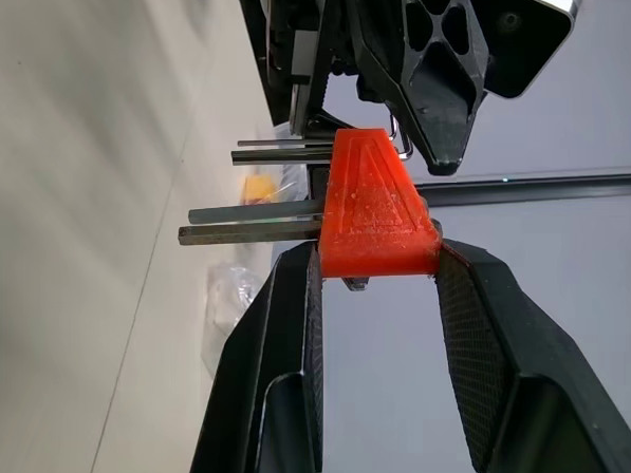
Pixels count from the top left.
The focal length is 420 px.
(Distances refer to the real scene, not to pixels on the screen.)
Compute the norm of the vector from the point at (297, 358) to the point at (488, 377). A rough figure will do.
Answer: 3 cm
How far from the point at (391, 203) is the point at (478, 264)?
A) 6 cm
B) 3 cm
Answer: B
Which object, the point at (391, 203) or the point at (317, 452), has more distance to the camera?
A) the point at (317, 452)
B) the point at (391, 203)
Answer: B
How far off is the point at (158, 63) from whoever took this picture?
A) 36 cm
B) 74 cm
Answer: A
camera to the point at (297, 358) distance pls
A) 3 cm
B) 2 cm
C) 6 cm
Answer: C
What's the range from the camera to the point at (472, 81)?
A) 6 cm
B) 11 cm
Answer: B
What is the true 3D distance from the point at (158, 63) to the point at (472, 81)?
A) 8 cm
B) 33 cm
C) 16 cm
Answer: B
